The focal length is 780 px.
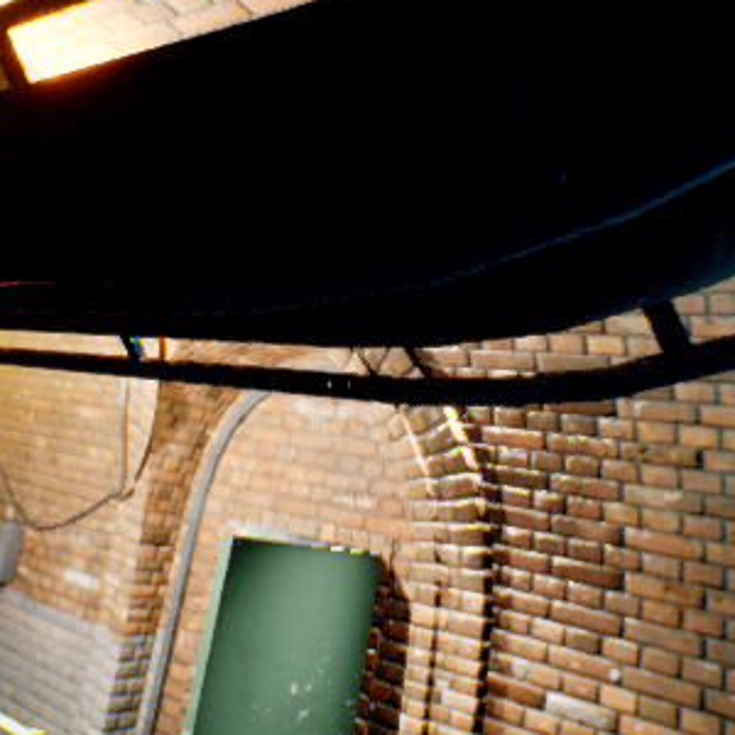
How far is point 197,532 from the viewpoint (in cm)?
509

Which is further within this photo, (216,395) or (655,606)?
(216,395)

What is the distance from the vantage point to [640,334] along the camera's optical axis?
309 centimetres

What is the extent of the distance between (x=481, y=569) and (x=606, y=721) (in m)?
0.75

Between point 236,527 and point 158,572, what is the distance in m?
0.58

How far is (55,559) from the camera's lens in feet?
18.3

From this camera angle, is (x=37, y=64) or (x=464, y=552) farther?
(x=464, y=552)

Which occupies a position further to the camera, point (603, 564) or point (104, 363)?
point (603, 564)

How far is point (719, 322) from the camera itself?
2.91 meters

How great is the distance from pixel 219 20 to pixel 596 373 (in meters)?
1.87

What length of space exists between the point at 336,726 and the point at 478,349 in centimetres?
204

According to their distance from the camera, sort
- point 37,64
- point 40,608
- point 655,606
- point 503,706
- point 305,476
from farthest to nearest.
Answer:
point 40,608 → point 305,476 → point 503,706 → point 655,606 → point 37,64

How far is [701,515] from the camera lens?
3238mm

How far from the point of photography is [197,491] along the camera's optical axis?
514 centimetres

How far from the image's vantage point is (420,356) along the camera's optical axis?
3734mm

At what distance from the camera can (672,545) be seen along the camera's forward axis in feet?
10.9

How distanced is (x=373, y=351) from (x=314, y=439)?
1.18m

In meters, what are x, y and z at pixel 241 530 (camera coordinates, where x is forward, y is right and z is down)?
(5.04, -0.80, 0.99)

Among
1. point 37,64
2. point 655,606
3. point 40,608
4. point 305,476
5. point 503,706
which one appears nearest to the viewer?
point 37,64

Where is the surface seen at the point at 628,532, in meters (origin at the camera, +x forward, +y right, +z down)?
(3.42, 1.07, 0.66)

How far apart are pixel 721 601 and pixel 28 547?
15.2 ft

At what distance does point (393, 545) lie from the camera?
431 centimetres

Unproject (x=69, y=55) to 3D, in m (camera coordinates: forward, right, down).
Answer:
(2.73, -1.10, -1.16)
